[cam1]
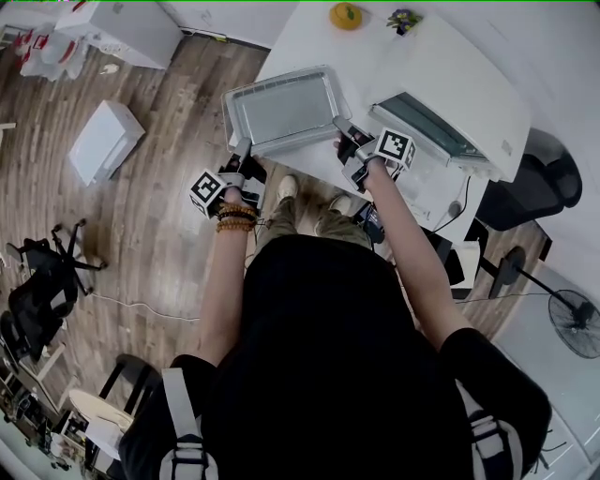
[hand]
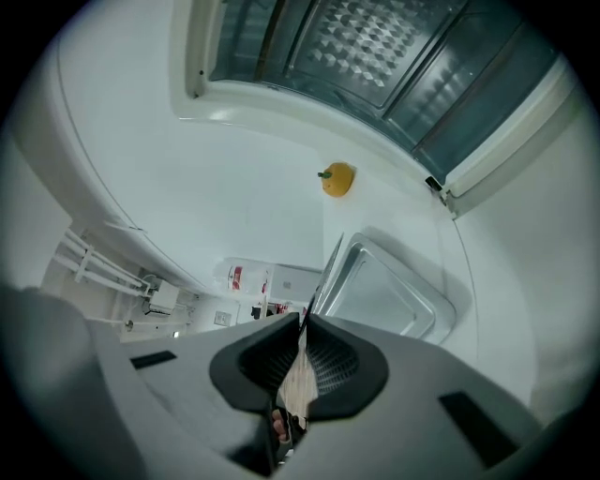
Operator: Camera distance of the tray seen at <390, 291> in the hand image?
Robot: 178 mm
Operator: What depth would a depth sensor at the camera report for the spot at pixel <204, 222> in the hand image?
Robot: 751 mm
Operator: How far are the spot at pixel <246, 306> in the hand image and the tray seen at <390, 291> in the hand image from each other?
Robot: 5716 mm
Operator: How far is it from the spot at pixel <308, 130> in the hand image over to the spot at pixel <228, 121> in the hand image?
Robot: 52 mm
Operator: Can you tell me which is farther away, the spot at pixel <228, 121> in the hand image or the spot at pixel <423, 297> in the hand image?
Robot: the spot at pixel <423, 297> in the hand image
